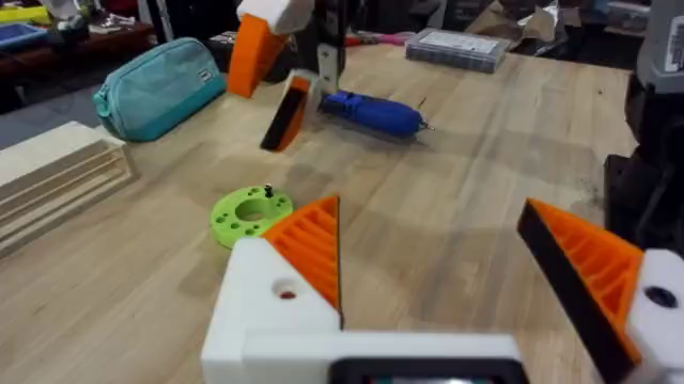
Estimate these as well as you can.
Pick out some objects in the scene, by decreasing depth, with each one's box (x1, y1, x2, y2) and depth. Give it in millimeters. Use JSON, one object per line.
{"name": "teal pencil case", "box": [93, 37, 226, 141], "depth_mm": 556}
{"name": "blue electric screwdriver", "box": [320, 91, 433, 138], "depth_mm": 555}
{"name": "wooden board", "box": [0, 122, 136, 257], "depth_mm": 434}
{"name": "green plastic ring", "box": [211, 187, 294, 249], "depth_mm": 432}
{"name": "wooden board", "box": [0, 46, 634, 384], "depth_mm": 358}

